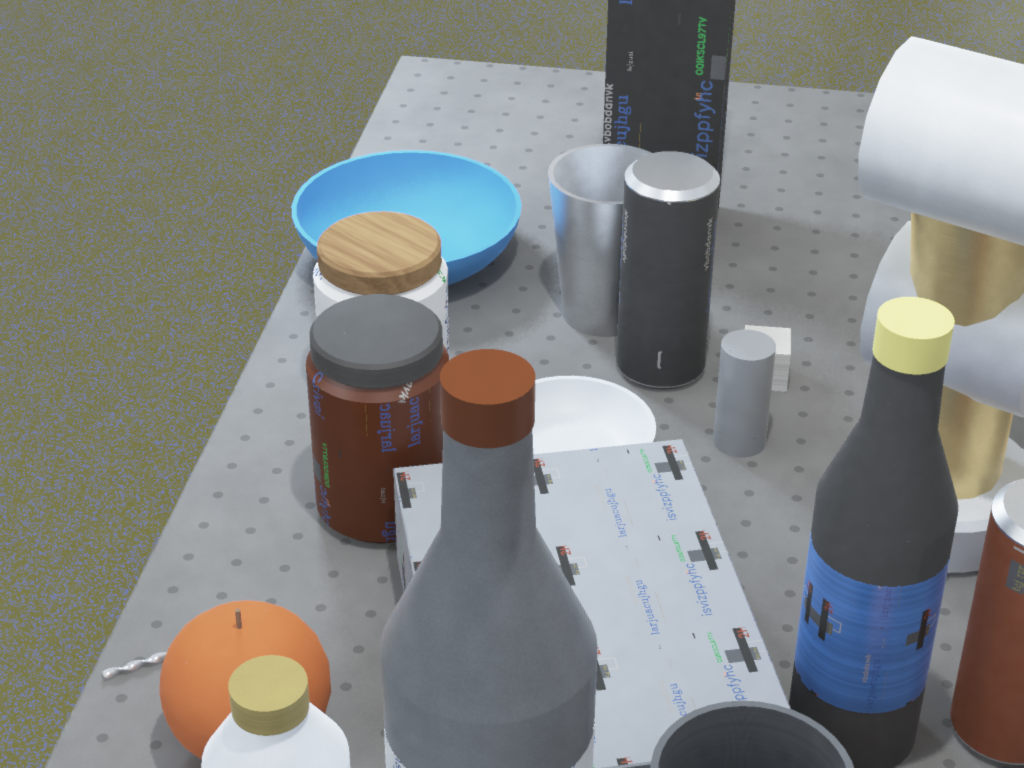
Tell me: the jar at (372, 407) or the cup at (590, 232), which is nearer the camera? jar
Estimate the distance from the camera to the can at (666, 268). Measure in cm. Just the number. 103.0
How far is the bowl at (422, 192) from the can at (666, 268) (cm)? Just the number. 26.0
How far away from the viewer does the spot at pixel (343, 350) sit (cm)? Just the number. 91.1
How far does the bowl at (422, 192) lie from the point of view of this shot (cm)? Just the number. 123.5
